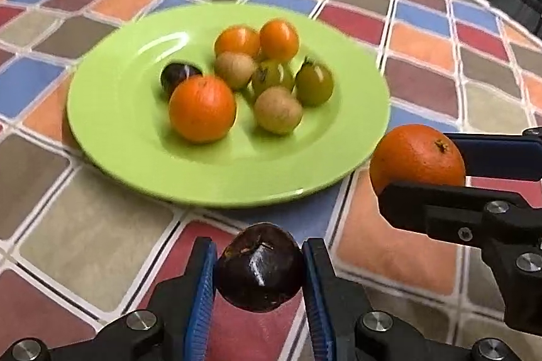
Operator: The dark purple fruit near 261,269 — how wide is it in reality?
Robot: 2.7 centimetres
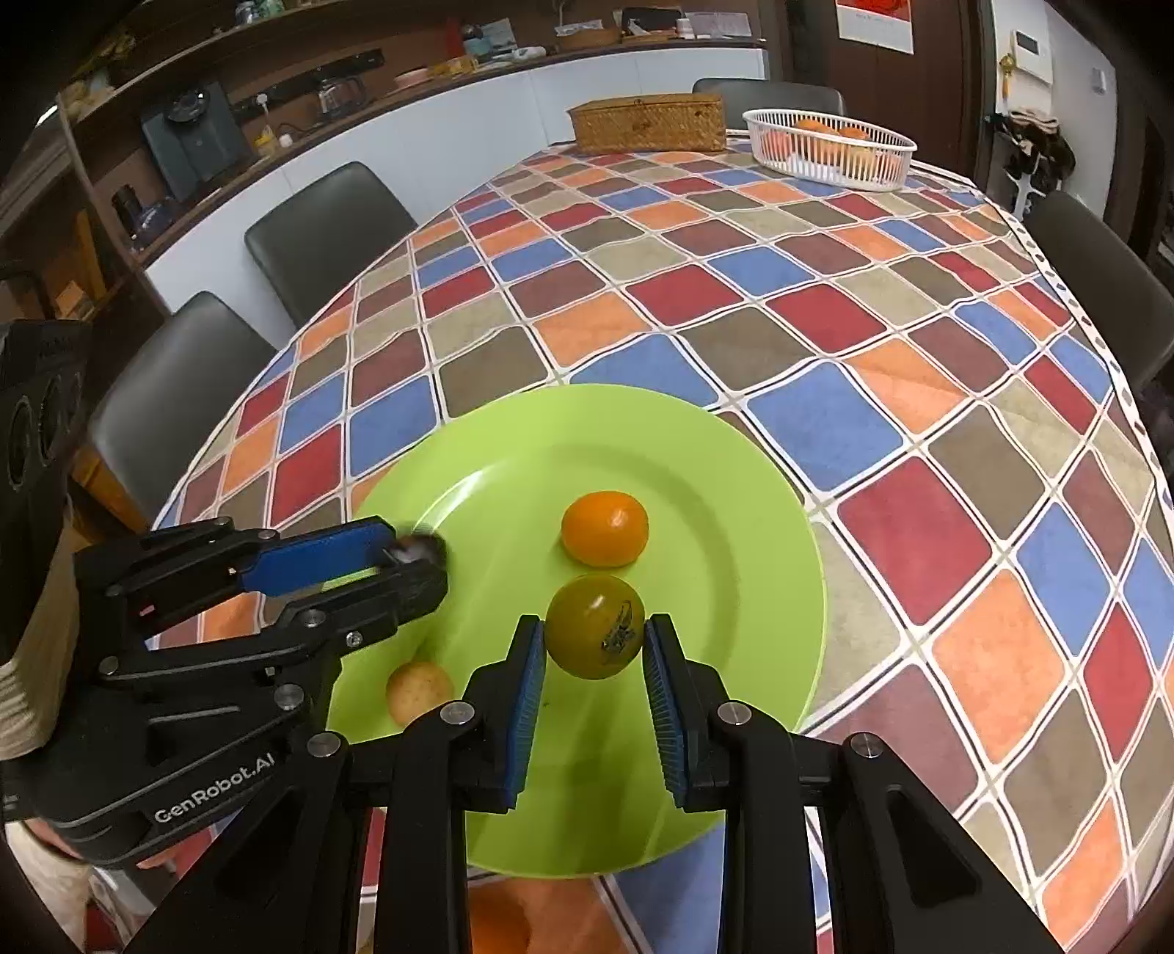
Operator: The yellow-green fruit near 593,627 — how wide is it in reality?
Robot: 2.6 centimetres
